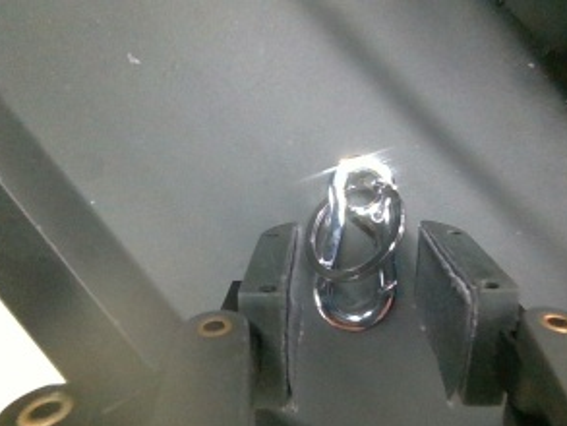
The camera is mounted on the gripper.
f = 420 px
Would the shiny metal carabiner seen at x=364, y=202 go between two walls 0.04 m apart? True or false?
true
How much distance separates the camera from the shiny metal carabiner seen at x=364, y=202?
about 107 mm
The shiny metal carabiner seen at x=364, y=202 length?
about 50 mm
